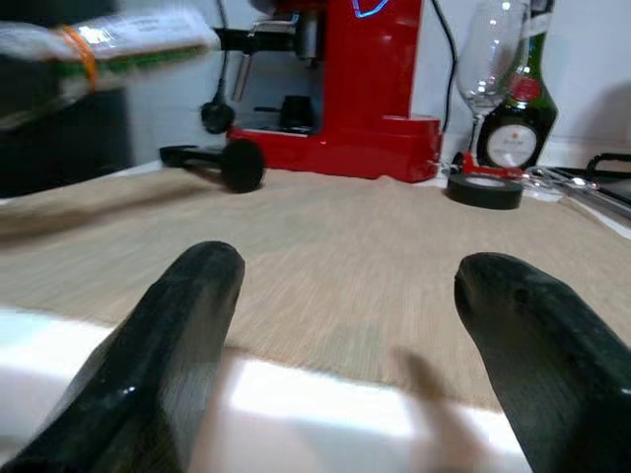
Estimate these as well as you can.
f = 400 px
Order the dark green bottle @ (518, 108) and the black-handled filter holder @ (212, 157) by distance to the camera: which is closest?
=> black-handled filter holder
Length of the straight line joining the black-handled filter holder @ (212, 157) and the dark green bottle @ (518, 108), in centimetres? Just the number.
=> 38.4
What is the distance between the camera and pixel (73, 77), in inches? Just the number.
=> 8.1
